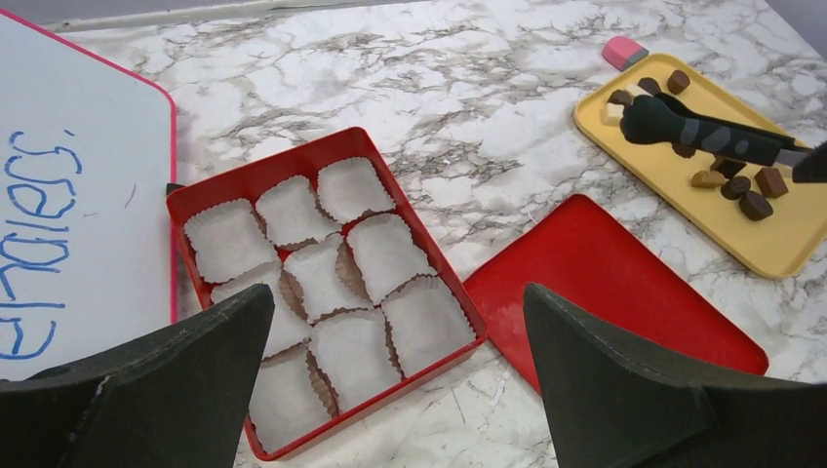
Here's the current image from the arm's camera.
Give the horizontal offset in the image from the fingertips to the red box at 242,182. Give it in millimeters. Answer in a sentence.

That's 164 mm left.

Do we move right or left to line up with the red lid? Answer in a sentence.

I'd say right.

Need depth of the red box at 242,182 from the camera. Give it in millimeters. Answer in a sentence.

That's 416 mm.

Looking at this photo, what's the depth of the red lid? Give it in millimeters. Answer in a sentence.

Its depth is about 448 mm.

